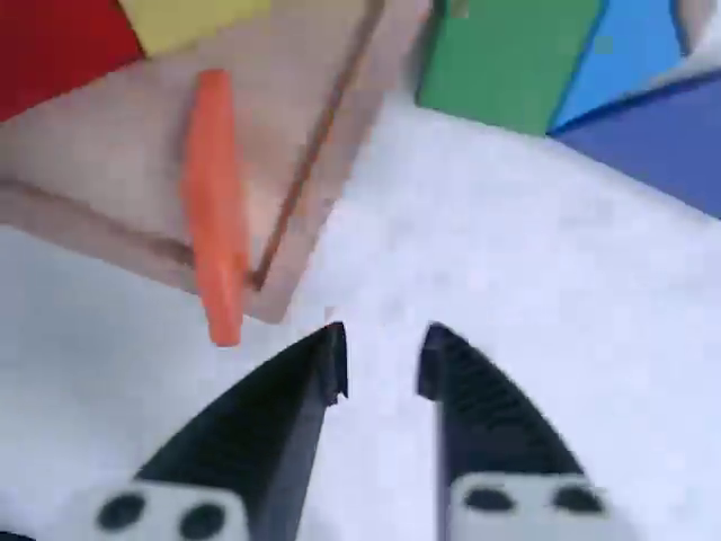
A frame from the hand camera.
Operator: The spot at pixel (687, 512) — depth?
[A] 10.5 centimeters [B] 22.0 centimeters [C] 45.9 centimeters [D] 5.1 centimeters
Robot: [B]
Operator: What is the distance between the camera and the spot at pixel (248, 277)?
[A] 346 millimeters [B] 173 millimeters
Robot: [B]
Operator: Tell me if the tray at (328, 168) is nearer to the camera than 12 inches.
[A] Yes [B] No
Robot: [A]
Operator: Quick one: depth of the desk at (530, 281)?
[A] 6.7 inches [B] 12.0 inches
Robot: [A]
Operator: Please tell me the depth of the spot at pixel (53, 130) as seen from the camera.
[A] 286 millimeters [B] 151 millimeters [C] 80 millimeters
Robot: [B]
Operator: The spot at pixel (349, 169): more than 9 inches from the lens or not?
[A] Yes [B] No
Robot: [B]
